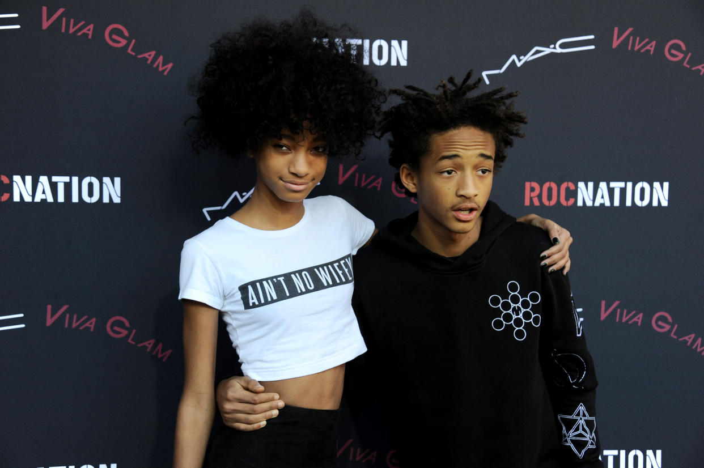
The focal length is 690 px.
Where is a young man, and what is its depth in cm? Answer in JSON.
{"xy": [471, 301], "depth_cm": 148.0}
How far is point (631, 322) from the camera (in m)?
1.92
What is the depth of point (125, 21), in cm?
176.2
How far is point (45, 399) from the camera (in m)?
1.78
